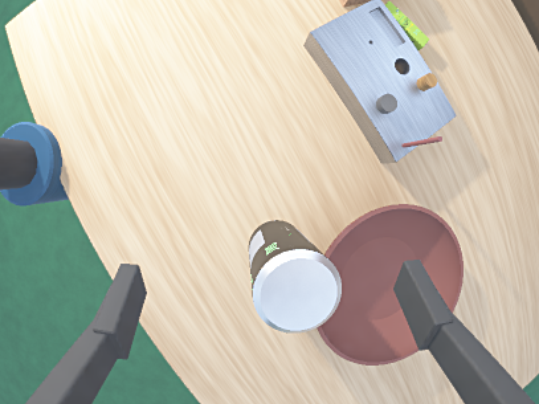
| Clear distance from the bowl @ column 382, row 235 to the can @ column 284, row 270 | 8 mm |
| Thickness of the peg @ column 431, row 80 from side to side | 14 mm |
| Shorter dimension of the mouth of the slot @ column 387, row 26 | 16 mm |
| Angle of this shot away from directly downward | 7° |
